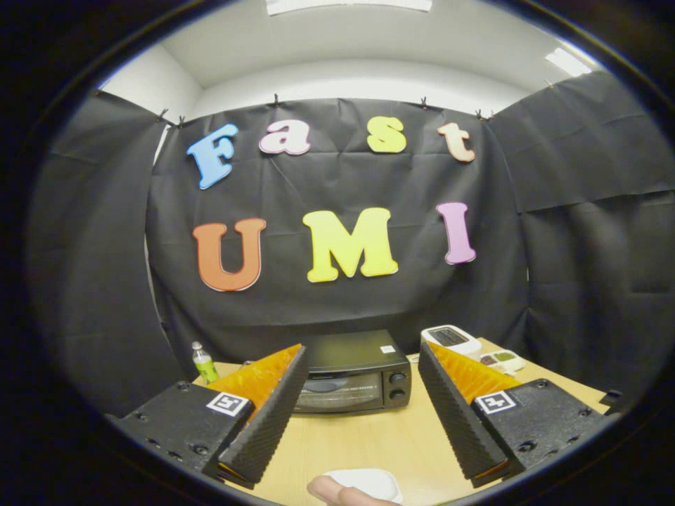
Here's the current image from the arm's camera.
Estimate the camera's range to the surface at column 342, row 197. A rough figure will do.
93 centimeters
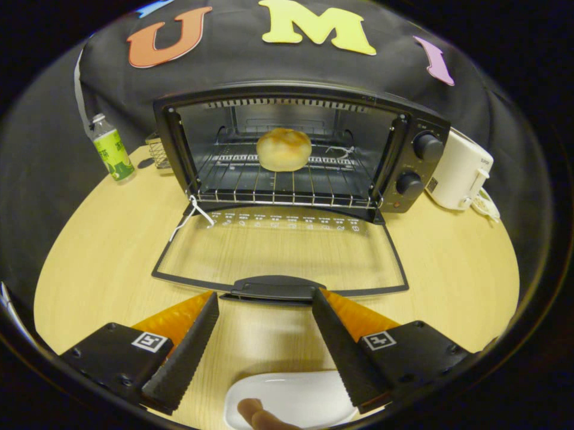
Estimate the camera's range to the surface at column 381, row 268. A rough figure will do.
21 centimeters
